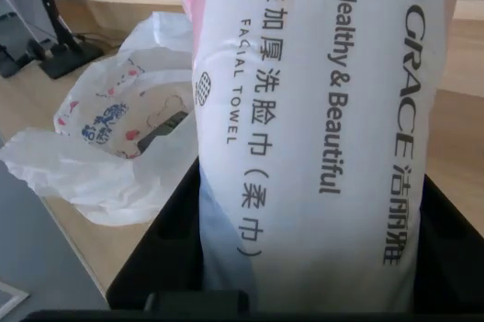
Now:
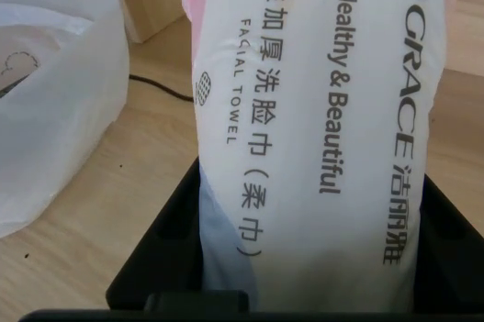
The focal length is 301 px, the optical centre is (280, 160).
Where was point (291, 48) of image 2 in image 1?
moved
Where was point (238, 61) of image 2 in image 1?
moved
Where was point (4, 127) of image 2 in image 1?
[171, 151]
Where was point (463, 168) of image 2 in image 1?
out of view
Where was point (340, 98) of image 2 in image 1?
moved
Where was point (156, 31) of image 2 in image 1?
hidden
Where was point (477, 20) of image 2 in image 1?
out of view
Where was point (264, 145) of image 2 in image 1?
moved
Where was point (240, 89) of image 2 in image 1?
moved
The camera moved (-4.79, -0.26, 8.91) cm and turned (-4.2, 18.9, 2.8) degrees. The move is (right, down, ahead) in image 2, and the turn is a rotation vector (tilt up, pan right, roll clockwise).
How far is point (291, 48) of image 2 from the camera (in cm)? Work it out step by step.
Same point in image 1: it moved, so can't triangulate
Depth by eye ≈ 7.8 cm
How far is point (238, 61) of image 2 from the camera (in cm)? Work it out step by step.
Same point in image 1: it moved, so can't triangulate
Depth by eye ≈ 8.1 cm
